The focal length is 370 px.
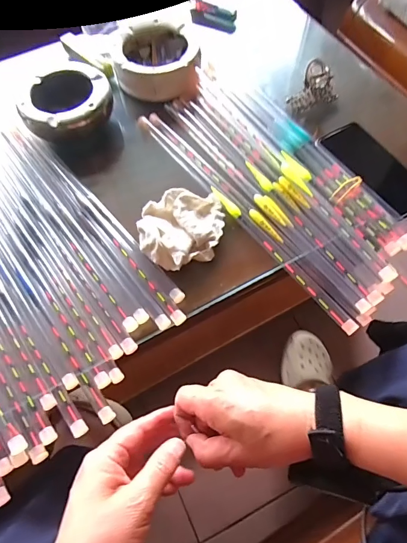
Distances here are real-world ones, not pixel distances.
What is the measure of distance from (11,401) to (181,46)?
58.9cm

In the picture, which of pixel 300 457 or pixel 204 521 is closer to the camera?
pixel 300 457

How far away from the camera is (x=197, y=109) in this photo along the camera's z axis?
1.926 feet

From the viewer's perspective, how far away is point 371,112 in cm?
59.0

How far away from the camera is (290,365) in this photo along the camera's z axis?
2.603 feet

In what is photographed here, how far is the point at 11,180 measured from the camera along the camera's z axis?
52.8 centimetres

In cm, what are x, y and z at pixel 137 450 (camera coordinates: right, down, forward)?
(-5.5, 15.1, 31.5)

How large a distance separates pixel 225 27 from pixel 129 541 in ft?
2.593

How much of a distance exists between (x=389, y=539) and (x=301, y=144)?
472 mm

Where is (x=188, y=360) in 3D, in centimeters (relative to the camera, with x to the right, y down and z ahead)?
(-3.0, 17.4, 73.4)

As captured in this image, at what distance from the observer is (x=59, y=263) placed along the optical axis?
0.469 meters

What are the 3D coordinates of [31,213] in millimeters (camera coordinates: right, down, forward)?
(-231, -78, 502)

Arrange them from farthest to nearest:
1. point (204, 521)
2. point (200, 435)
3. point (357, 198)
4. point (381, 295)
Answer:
point (204, 521)
point (357, 198)
point (381, 295)
point (200, 435)

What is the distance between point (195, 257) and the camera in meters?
0.465

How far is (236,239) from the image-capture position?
1.613 ft

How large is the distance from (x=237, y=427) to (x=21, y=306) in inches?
11.68

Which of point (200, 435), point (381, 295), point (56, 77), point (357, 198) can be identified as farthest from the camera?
point (56, 77)

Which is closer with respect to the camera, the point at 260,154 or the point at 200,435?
the point at 200,435

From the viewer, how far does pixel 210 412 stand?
30.5 centimetres

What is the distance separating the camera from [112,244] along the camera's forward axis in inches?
18.67

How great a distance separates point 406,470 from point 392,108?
540 mm

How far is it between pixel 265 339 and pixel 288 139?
0.687 metres

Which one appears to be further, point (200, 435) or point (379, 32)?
point (379, 32)
